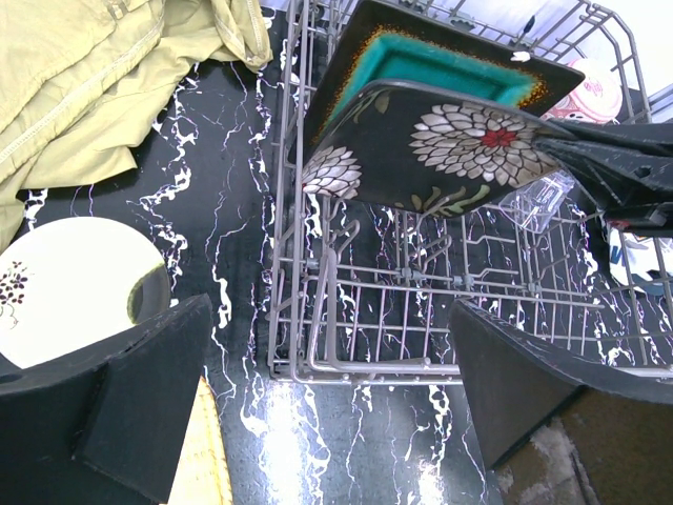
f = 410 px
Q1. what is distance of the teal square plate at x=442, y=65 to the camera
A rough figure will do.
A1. Somewhere near 0.33 meters.

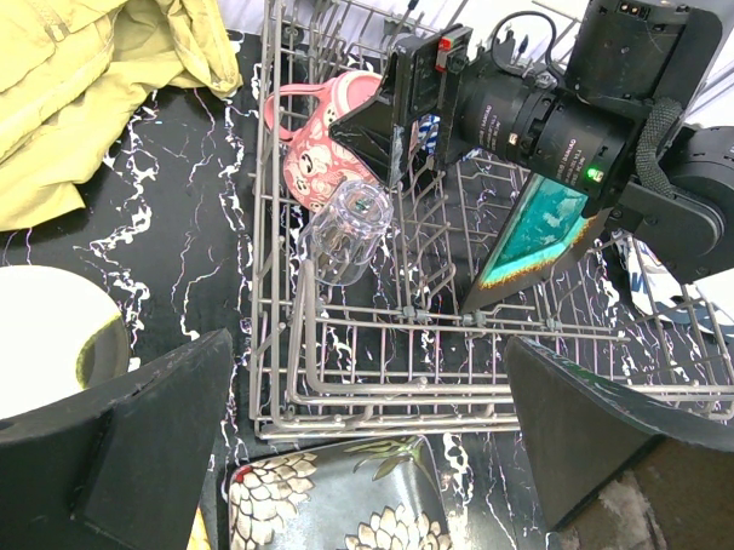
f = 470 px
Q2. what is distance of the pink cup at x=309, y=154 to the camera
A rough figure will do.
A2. Somewhere near 0.42 meters.

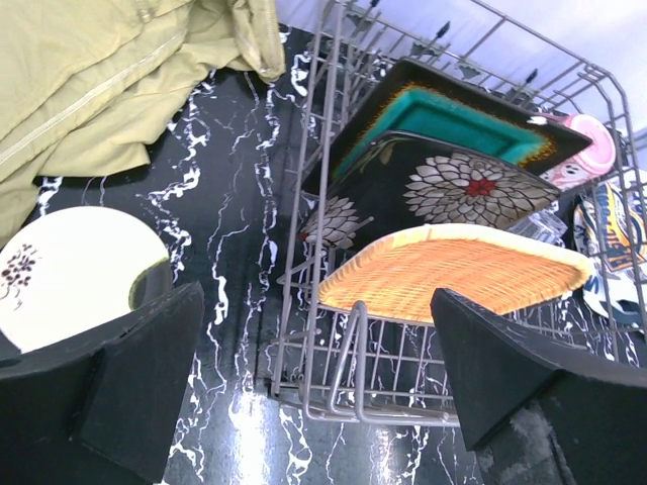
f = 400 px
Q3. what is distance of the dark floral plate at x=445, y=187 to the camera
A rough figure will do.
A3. Somewhere near 0.37 meters.

